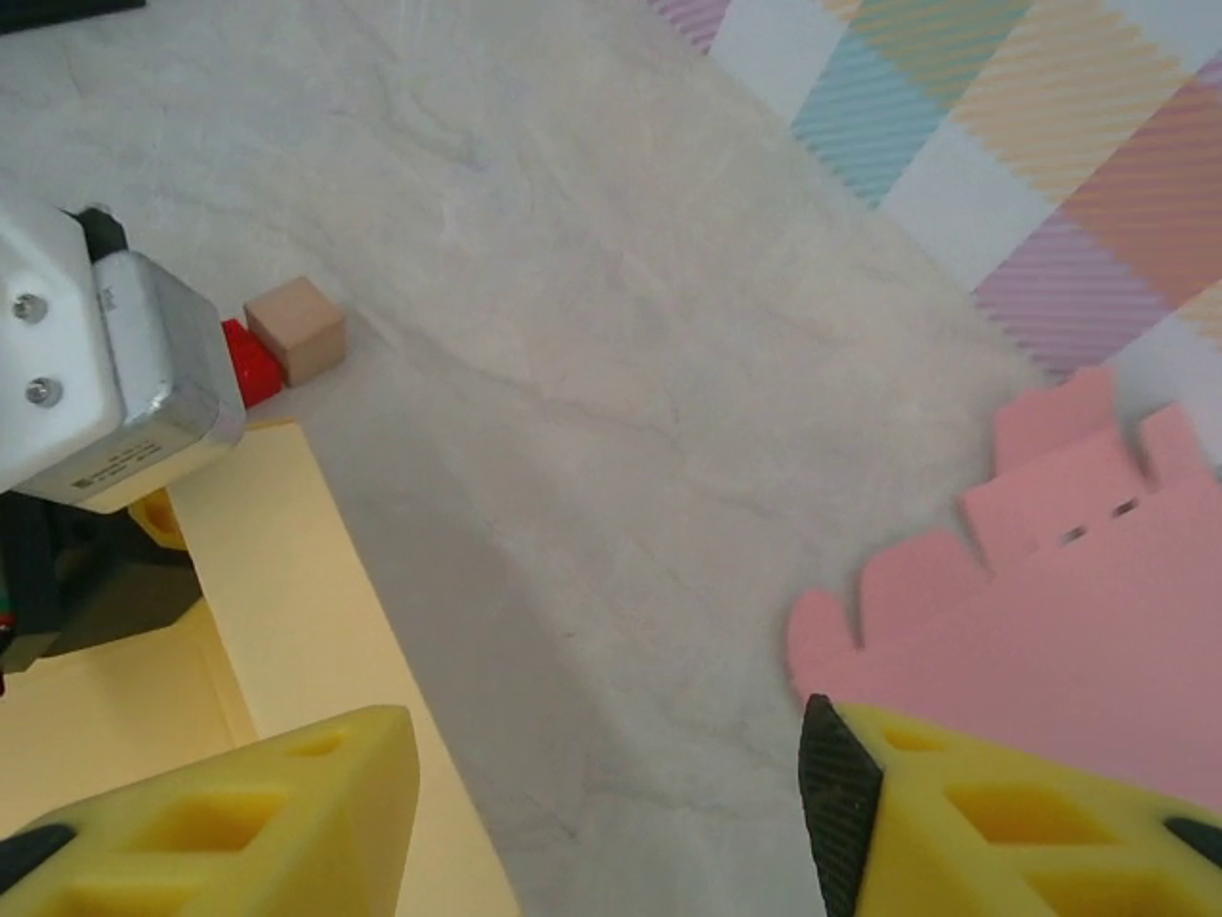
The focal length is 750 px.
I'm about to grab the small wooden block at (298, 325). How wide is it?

3.5 cm

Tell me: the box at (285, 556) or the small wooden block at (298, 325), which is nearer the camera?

The box

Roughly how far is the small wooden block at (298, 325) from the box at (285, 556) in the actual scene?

15.4 cm

